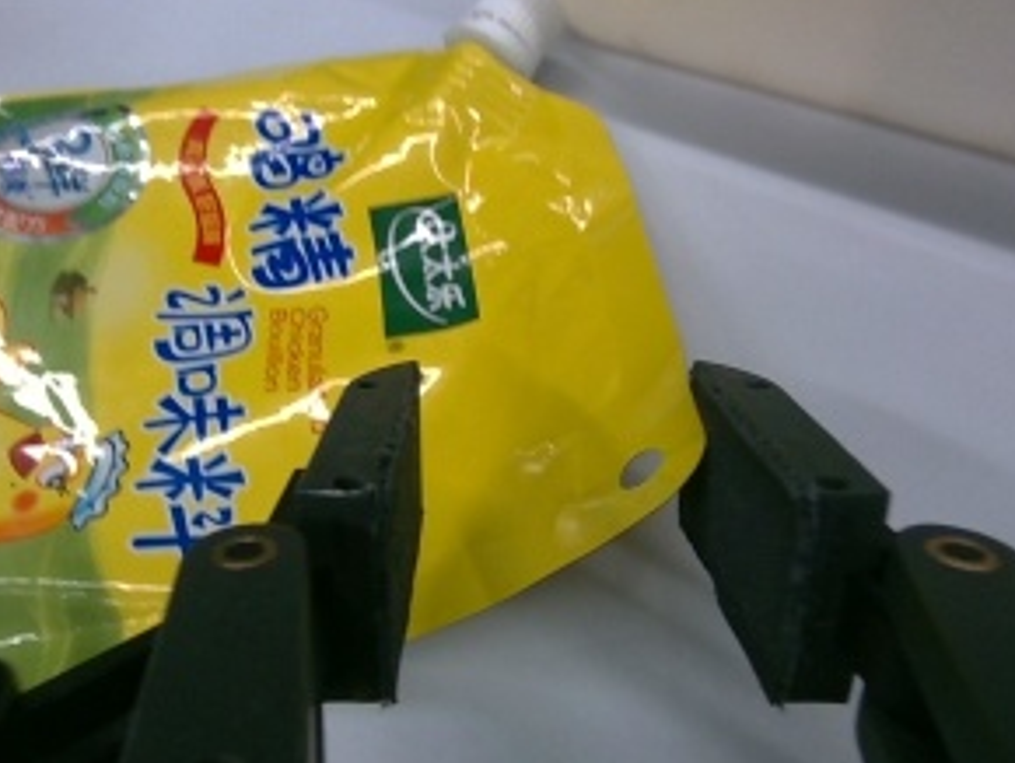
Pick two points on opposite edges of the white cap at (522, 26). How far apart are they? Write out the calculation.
Actual span ≈ 1.8 cm
Opposite edges: (482, 0), (549, 44)
Apparent span = √((549 − 482)² + (44 − 0)²) = 80 px
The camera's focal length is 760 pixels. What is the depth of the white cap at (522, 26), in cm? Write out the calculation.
Depth = focal length × actual span / apparent span = 760 × 1.8 / 80 = 17.1 cm
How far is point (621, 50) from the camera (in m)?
0.18
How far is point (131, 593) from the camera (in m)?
0.13
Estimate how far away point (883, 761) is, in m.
0.07
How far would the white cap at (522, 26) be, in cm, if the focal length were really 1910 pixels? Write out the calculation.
Depth = focal length × actual span / apparent span = 1910 × 1.8 / 80 = 43.0 cm
